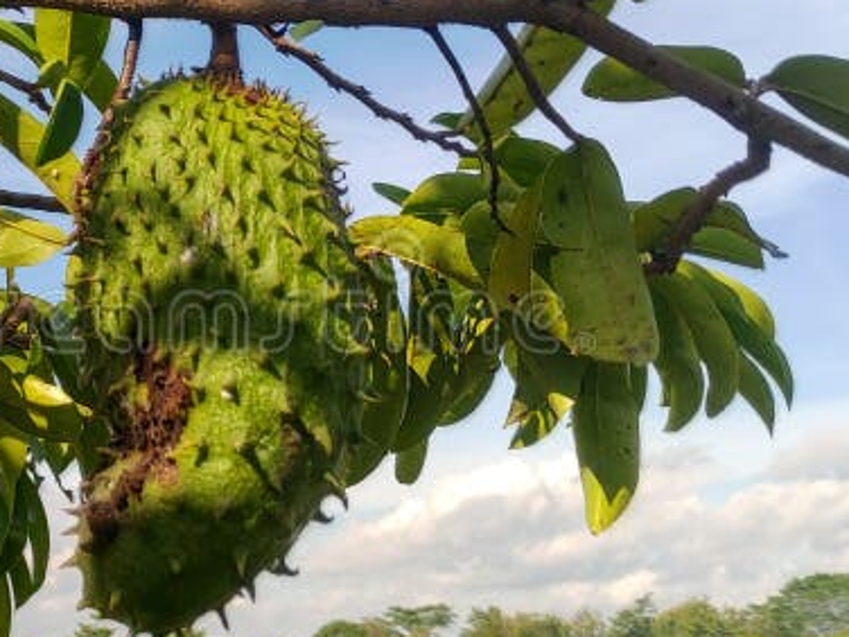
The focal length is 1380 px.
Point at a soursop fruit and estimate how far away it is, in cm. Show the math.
Pixel: (213, 346)
Edge pixels: (186, 626), (231, 75)
Apparent size = √((231 − 186)² + (626 − 75)²) = 553 px
Physical size ≈ 21.1 cm
Depth = focal length × physical size / apparent size = 1380 × 21.1 / 553 = 52.7 cm
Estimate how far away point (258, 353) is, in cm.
51.5
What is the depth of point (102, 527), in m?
0.514
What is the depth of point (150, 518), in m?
0.502
